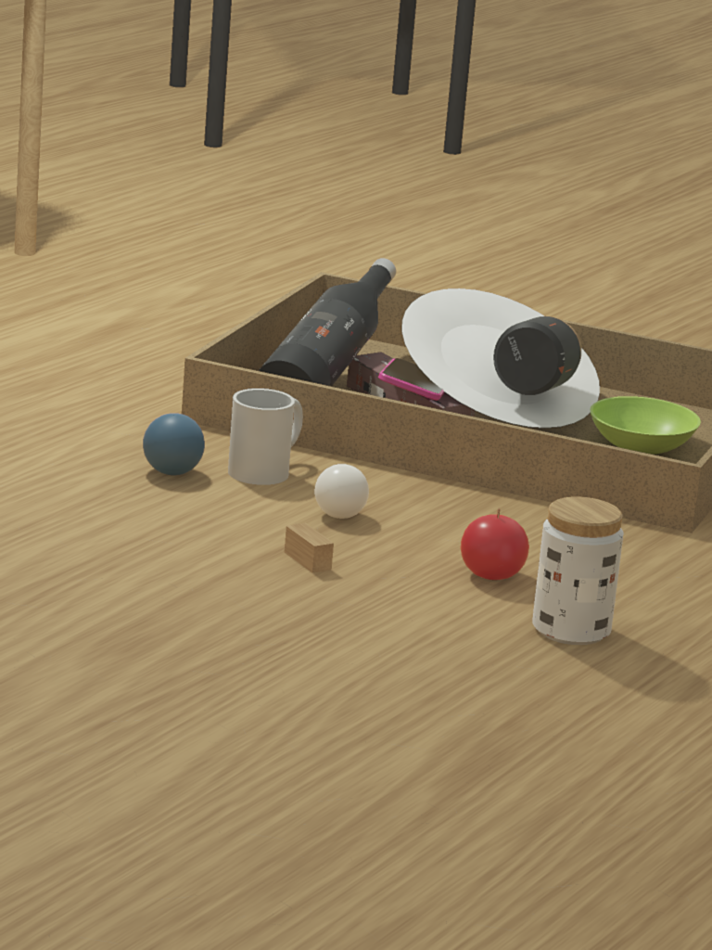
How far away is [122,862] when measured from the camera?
7.347ft

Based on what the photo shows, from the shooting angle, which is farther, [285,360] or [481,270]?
[481,270]

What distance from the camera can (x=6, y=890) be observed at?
2184mm

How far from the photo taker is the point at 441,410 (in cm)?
307.5

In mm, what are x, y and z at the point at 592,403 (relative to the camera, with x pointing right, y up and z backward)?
(275, 84, -3285)

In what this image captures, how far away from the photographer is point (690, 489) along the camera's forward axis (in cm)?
298.8

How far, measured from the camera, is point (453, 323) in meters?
3.329

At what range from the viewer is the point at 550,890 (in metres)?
2.255

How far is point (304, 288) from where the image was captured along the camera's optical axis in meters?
3.456

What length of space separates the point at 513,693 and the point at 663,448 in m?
0.669

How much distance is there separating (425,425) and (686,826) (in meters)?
0.812

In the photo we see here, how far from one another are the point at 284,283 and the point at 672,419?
2.201 ft

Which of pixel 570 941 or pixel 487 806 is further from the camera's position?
pixel 487 806

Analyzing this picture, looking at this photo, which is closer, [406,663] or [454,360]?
[406,663]

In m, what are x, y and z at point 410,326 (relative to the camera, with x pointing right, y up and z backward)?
(0.063, 0.173, -3.278)

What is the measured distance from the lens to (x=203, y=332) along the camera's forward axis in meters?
3.495

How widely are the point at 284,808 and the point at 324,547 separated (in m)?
0.510
